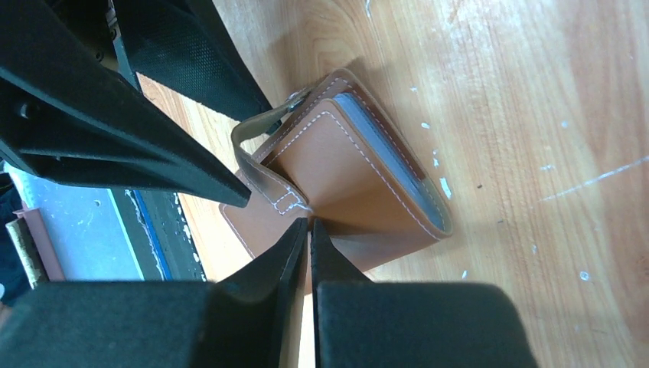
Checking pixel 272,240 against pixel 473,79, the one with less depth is pixel 473,79.
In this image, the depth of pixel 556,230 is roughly 11.4 cm.
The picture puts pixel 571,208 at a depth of 11.0 cm.
